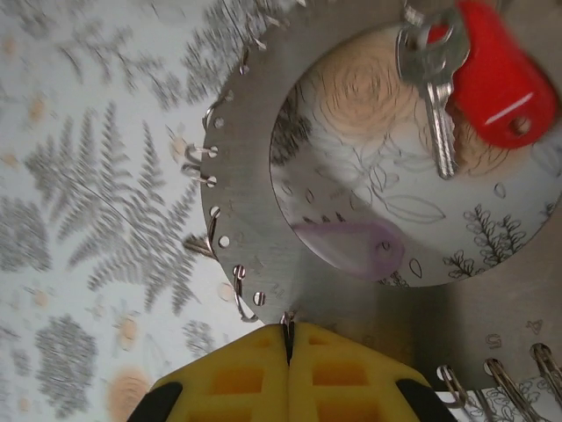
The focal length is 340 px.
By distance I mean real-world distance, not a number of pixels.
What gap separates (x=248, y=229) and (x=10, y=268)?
0.21 metres

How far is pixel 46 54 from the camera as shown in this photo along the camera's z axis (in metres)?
0.22

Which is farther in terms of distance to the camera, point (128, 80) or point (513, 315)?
point (128, 80)

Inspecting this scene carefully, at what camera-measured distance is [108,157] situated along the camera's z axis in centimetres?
18.9

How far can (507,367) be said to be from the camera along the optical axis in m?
0.10

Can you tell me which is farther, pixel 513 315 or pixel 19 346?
pixel 19 346

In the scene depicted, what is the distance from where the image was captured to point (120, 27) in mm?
187

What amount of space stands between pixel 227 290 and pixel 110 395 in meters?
0.10

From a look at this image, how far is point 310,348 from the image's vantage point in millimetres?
76

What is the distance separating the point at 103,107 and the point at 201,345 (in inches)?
5.52

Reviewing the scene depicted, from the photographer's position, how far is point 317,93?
137mm

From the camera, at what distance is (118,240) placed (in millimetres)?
185

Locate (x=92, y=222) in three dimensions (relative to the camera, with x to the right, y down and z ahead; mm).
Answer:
(-109, 7, 194)

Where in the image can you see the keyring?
[250,168]

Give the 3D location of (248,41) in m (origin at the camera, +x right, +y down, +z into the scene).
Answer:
(-0.015, -0.075, 0.151)

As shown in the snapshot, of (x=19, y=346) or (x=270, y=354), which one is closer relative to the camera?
(x=270, y=354)

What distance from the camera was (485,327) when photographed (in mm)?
99

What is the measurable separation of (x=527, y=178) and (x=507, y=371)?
2.29 inches

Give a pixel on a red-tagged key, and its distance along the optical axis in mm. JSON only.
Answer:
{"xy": [487, 71], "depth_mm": 103}
